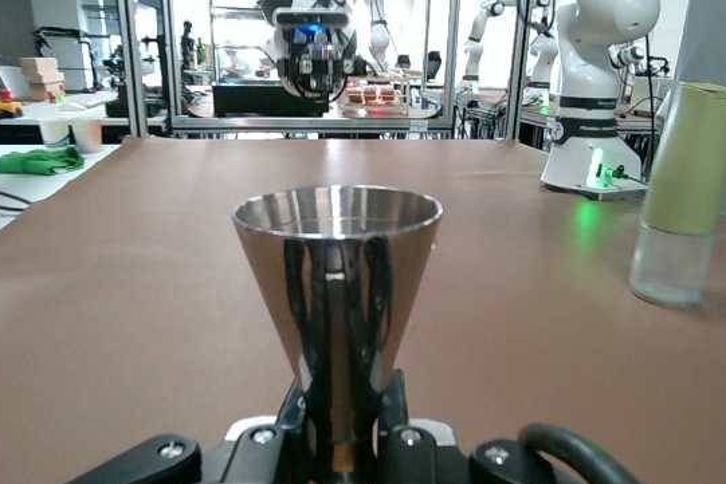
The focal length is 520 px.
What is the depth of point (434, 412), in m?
0.380
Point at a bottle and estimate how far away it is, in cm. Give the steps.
Location: (679, 217)
Edge pixels: (663, 303), (705, 83)
Size in the image = √((705 - 663)² + (303 - 83)²) = 224 px
Physical size ≈ 23.3 cm
Distance = focal length × physical size / size in the image = 520 × 23.3 / 224 = 54.1 cm
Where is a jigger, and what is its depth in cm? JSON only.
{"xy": [337, 254], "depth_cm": 10.4}
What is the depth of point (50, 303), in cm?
52.0
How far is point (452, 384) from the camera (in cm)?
41.4
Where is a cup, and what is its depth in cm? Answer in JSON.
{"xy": [86, 128], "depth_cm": 133.7}
